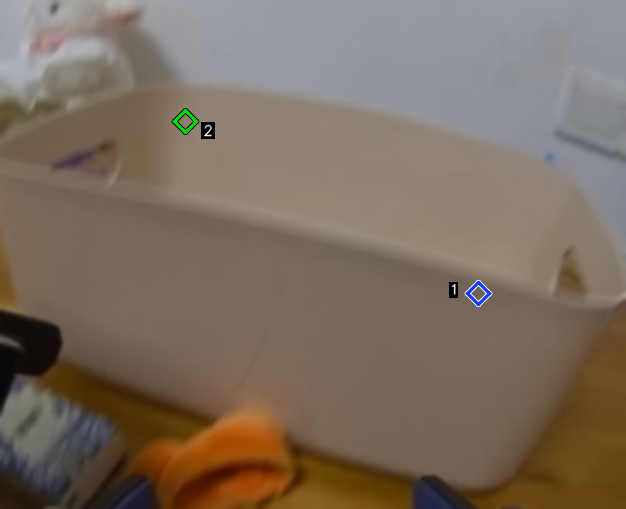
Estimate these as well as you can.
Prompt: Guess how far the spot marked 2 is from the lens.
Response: Looking through the camera, the spot marked 2 is about 38.9 centimetres away.

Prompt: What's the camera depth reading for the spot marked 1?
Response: The distance from the camera to the spot marked 1 comes out to 17.4 centimetres.

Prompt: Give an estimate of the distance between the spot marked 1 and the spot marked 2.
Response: The vector from the spot marked 1 to the spot marked 2 has a length of 28.2 centimetres.

